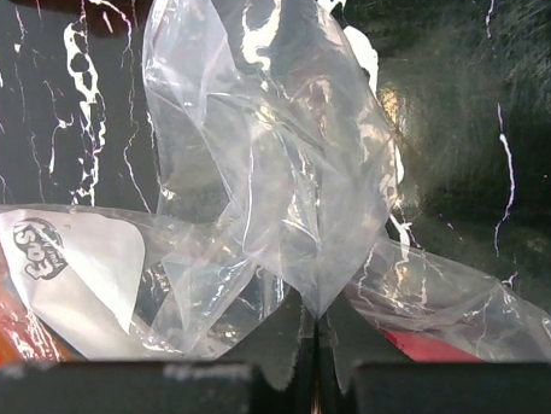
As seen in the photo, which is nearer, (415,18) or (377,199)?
(415,18)

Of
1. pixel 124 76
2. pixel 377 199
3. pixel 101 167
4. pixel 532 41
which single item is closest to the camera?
pixel 532 41

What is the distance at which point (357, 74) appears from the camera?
18.1cm

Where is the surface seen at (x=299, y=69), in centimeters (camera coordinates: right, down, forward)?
(1.0, -5.4, 18.8)

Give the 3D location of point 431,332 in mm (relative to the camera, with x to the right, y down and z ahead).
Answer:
(62, 50, 181)

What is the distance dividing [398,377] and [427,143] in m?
0.153

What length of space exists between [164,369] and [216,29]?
0.193 m

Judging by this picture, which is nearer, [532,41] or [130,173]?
[532,41]

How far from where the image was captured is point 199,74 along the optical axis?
0.213 m

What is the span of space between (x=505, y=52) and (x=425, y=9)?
3.2 centimetres

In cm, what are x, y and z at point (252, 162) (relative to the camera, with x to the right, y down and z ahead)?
(-0.9, -1.8, 19.9)

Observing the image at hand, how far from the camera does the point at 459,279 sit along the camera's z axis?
0.575 feet

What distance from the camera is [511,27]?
0.483 feet

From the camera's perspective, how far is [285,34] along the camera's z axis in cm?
18.9

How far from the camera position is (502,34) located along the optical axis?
149mm

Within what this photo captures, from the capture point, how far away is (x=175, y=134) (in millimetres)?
238

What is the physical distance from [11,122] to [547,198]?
334 millimetres

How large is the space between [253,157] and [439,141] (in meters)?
0.075

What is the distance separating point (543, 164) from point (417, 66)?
56mm

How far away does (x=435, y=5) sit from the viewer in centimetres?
16.0

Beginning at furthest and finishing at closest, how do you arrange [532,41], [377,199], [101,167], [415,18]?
1. [101,167]
2. [377,199]
3. [415,18]
4. [532,41]

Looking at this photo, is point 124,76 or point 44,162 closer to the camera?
point 124,76

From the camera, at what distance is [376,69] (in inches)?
7.00
